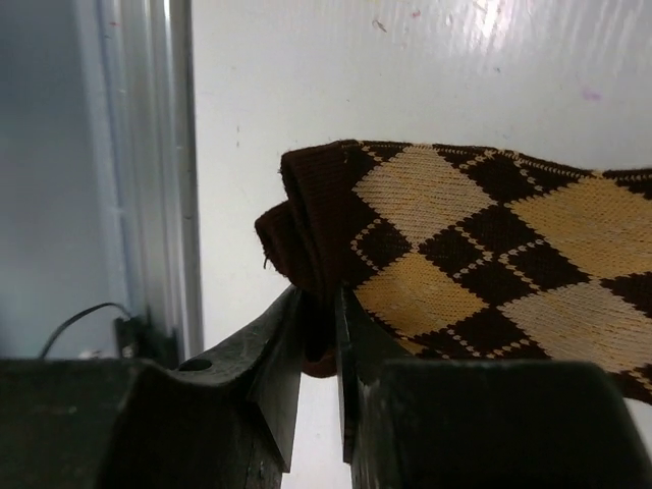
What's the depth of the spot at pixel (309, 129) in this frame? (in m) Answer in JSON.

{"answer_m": 0.180}

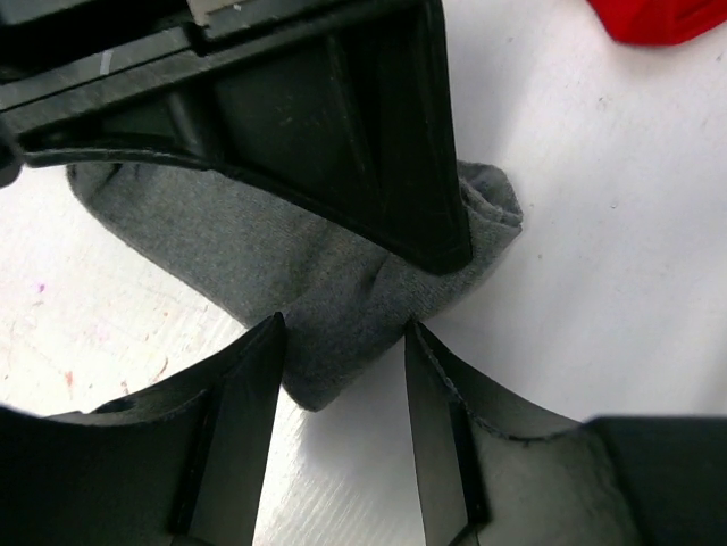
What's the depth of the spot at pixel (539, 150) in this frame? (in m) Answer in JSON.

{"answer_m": 0.164}

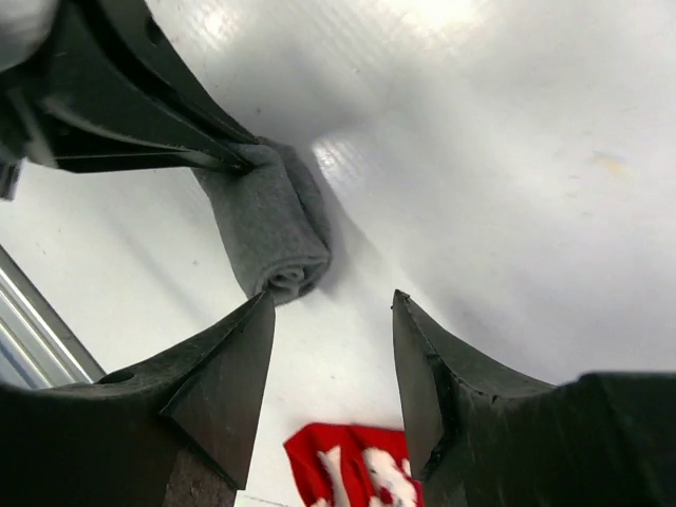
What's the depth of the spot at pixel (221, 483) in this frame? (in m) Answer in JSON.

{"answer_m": 0.090}

